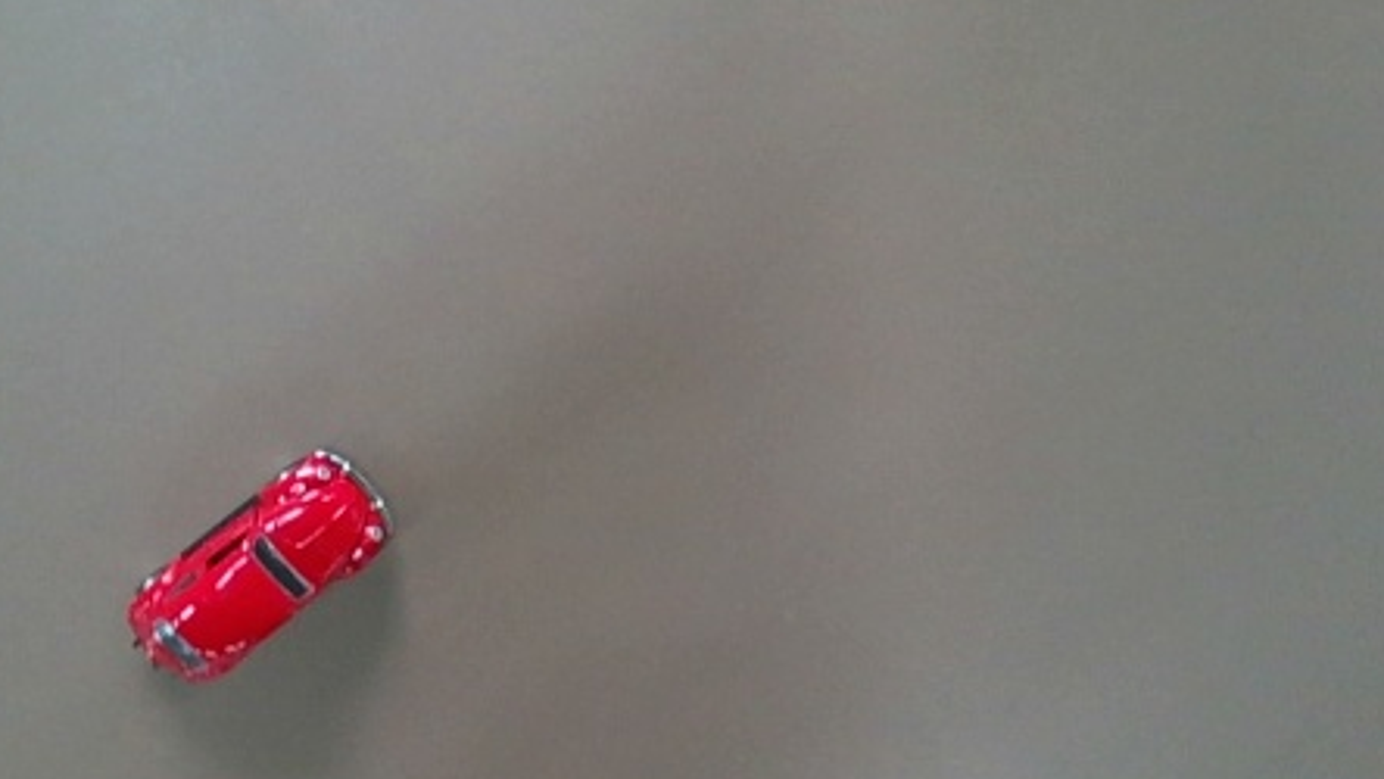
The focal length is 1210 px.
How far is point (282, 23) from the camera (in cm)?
42.6
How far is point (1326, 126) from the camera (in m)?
0.48
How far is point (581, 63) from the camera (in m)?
0.44
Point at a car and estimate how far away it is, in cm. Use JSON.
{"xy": [313, 525], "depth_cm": 41.6}
